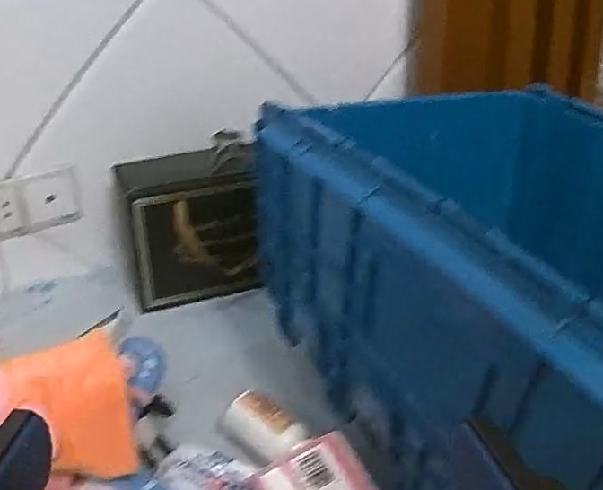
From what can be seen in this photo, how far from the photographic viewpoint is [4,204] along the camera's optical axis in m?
0.69

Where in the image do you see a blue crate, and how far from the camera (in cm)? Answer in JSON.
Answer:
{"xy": [561, 288], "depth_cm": 25.5}

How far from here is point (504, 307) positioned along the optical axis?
0.27m

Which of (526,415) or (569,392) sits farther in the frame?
(526,415)

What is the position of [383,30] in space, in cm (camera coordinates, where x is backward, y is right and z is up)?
(-92.0, 15.1, 38.0)

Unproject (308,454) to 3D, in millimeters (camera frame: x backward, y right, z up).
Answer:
(-429, 8, -171)

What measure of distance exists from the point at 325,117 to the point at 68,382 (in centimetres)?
35.8

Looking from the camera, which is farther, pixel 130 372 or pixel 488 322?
pixel 130 372

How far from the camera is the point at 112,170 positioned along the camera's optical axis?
0.77 m

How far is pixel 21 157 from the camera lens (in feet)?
2.26

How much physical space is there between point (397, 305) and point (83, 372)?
0.817 ft

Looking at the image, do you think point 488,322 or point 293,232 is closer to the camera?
point 488,322

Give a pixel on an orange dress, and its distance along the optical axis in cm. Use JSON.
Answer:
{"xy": [76, 404], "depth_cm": 38.7}

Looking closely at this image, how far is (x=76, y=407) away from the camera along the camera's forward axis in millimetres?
387

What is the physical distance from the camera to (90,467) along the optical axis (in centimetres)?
38.8

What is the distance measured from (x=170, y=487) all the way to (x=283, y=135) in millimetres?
337

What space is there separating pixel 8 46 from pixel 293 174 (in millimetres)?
452

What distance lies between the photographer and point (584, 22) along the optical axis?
0.99m

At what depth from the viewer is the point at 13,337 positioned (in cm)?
66.4
